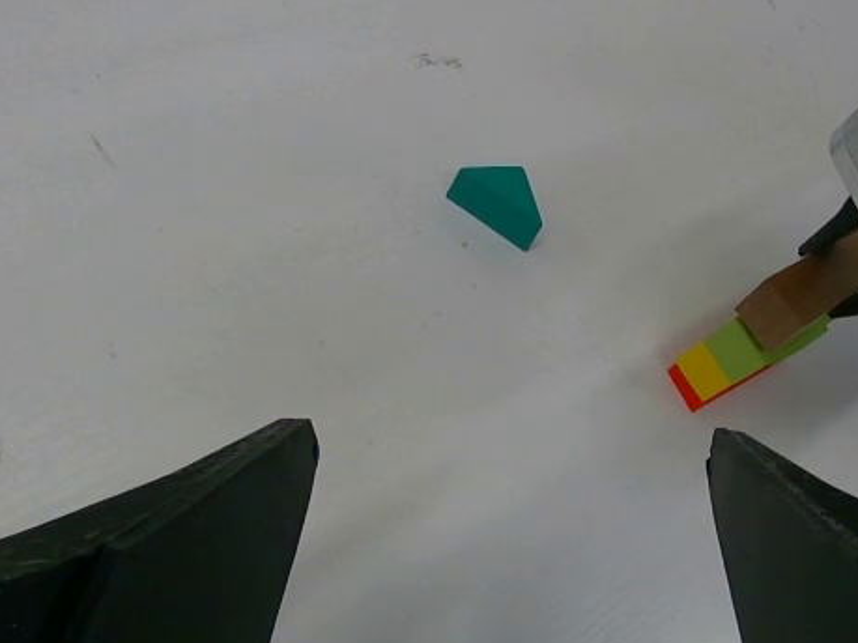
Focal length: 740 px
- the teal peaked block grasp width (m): 0.044
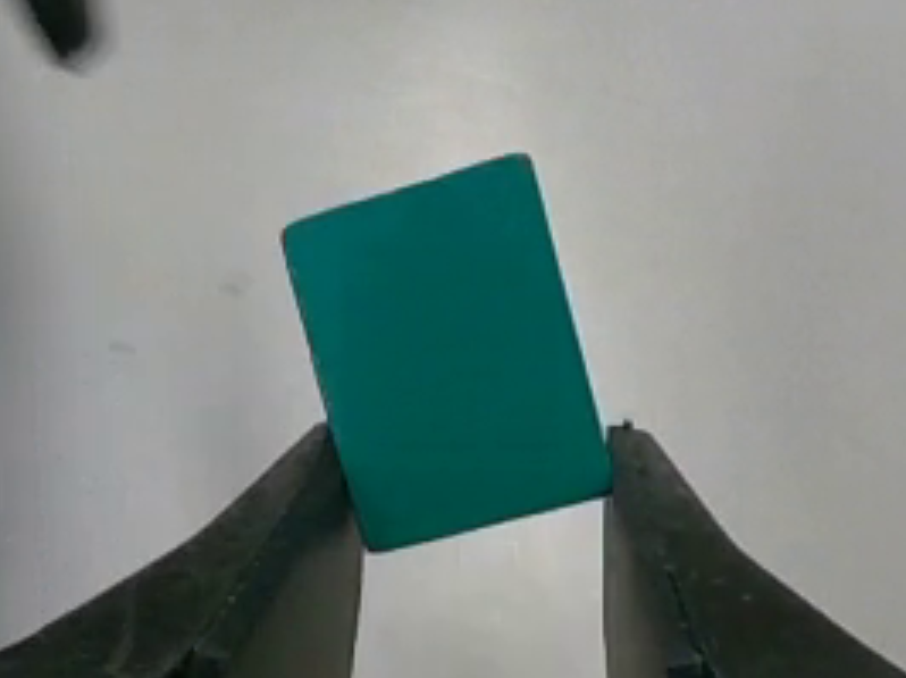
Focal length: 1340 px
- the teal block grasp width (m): 0.025
